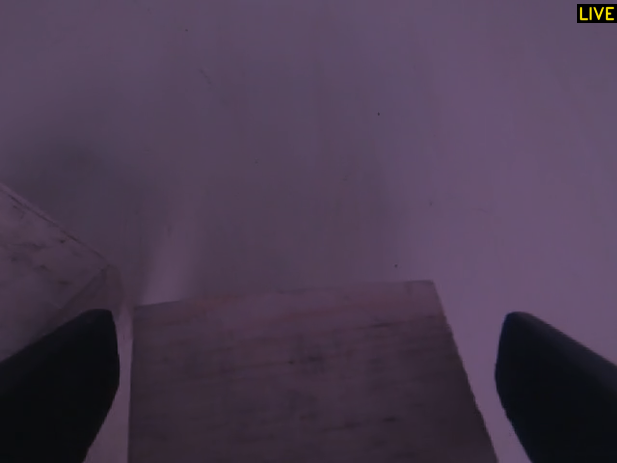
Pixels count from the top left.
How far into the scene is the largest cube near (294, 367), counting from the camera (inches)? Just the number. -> 4.4
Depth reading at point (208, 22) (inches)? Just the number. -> 12.3
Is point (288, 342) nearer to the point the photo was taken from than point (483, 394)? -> yep
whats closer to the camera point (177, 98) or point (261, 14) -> point (177, 98)
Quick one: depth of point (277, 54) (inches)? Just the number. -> 12.0
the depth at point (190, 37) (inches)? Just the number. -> 11.8
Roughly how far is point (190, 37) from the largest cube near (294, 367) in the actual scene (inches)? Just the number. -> 9.8
